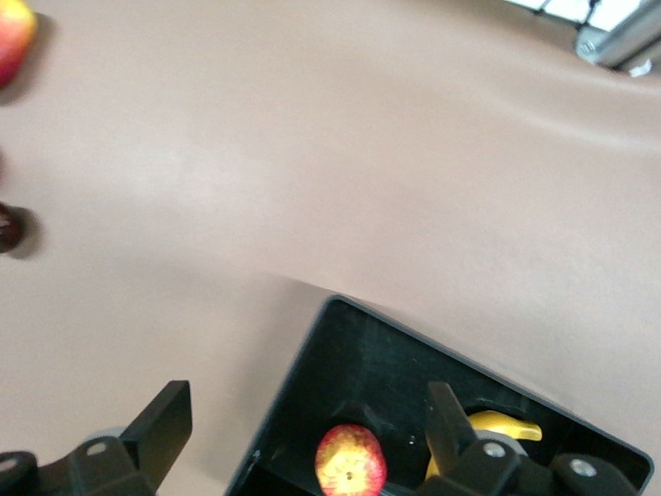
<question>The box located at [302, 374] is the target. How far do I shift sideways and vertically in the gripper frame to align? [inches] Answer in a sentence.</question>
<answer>To center the box located at [302, 374] on the tool axis, the gripper moves 1.0 in left and 4.0 in down.</answer>
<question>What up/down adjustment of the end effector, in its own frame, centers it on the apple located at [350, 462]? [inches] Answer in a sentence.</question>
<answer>For the arm to point straight at the apple located at [350, 462], its up/down shift in gripper coordinates is 6.3 in down.</answer>
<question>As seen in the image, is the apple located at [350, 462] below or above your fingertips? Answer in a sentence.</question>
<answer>In the image, the apple located at [350, 462] is below the fingertips.</answer>
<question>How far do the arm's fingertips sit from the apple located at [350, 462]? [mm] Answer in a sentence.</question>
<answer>From the end effector fingertips to the apple located at [350, 462] it is 266 mm.</answer>
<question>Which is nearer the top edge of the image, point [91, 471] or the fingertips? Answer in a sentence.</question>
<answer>The fingertips are nearer the top of the image than point [91, 471].</answer>
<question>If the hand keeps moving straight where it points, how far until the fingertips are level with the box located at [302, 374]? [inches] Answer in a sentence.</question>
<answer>The forward offset of the box located at [302, 374] from the gripper's fingertips along the gripper's axis is 11.2 in.</answer>
